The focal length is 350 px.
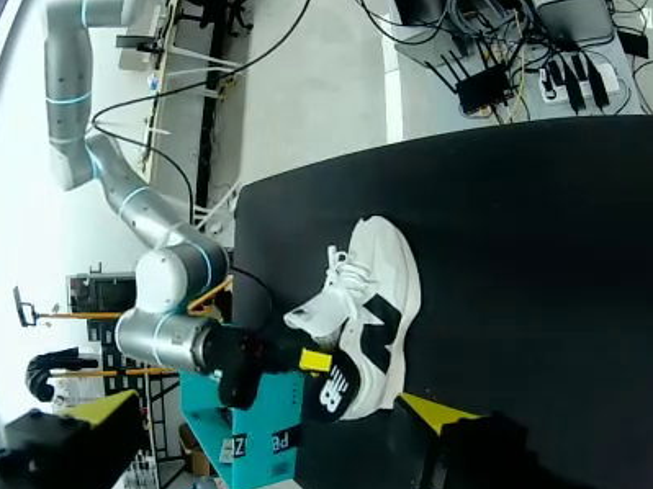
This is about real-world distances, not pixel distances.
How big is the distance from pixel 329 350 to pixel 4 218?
131.84 inches

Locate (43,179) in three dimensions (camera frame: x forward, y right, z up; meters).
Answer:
(2.338, -2.544, 0.685)

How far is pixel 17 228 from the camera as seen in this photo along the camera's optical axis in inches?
86.20

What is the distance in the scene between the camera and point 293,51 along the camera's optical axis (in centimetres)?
219.9

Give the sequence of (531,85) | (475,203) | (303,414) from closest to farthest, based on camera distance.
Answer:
1. (475,203)
2. (303,414)
3. (531,85)

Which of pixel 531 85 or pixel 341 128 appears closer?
pixel 531 85

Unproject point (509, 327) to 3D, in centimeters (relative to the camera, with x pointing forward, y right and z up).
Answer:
(35.4, 21.8, -9.0)

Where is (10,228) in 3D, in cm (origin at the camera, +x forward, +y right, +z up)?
(214.5, -281.8, 23.1)

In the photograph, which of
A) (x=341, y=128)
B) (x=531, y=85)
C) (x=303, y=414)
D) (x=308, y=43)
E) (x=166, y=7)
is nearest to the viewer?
(x=303, y=414)

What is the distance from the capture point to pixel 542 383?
30.9cm

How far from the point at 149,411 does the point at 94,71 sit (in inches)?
137.90

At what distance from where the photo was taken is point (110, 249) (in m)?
2.777

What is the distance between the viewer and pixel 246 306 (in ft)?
2.921

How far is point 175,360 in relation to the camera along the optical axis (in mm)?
476

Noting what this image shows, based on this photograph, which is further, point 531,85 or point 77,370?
point 77,370

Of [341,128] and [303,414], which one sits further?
[341,128]

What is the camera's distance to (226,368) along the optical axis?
439 mm

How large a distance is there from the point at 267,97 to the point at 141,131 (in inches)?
56.47

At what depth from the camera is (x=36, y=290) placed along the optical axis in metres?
2.316

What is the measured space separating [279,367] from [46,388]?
102.16 inches

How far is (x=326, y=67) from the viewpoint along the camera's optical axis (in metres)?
1.911

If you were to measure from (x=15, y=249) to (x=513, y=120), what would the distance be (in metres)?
3.633

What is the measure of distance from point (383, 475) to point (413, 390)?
16.9cm
